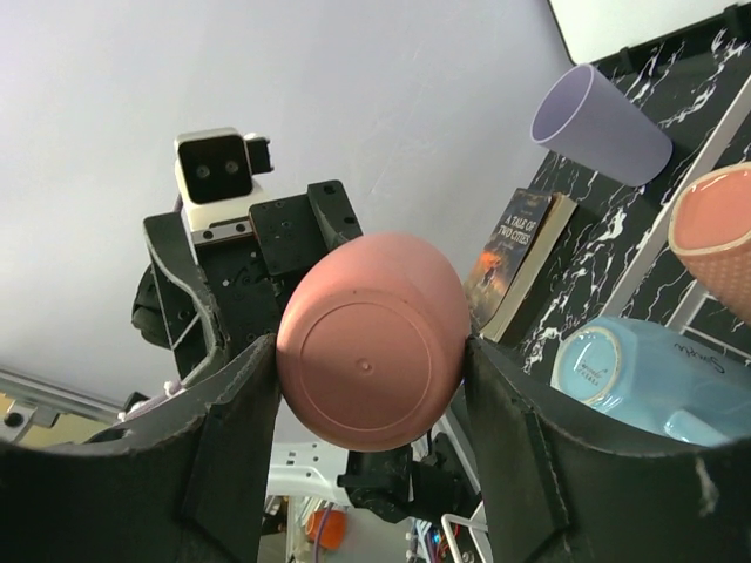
End to end, the mauve cup at pixel (584, 122) spans about 143 mm.
From where the picture was taken, the mauve cup at pixel (584, 122) is about 437 mm away.
The distance from the camera to the light blue mug at pixel (629, 368) is 228 mm.
